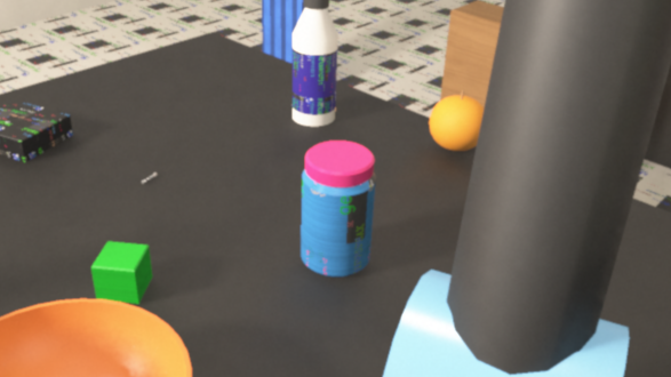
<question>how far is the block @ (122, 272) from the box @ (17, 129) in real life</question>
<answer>Approx. 309 millimeters</answer>
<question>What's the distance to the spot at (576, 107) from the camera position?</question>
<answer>Approx. 302 millimeters</answer>
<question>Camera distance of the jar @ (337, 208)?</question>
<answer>Approx. 592 millimeters</answer>
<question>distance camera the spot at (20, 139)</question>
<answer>Approx. 774 millimeters</answer>
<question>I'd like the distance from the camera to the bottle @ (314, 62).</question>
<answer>Approx. 841 millimeters</answer>
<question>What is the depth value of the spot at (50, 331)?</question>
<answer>Approx. 513 millimeters</answer>
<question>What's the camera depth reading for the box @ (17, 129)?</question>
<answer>Approx. 793 millimeters</answer>
